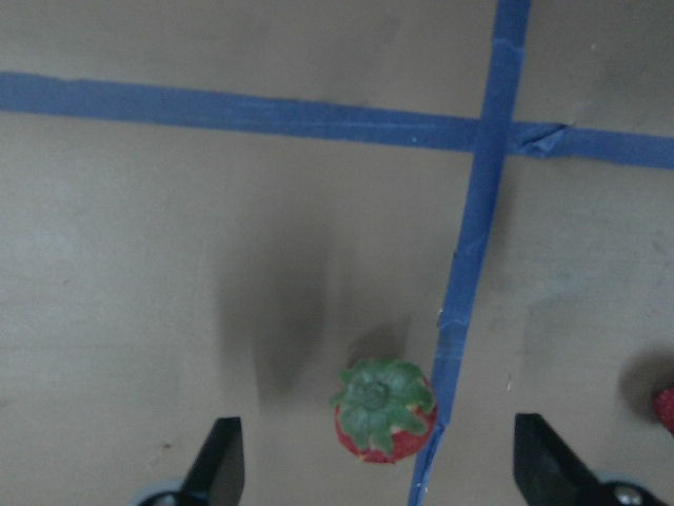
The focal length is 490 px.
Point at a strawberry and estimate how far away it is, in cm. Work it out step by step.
Position in the image: (384, 406)
Edges: (384, 358), (384, 462)
Size in the image = 462 - 358 = 104 px
Physical size ~ 3.0 cm
Depth = focal length * physical size / size in the image = 490 * 3.0 / 104 = 14.1 cm
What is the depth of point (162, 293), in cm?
14.7
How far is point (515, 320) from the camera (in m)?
0.17
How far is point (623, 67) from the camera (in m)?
0.15
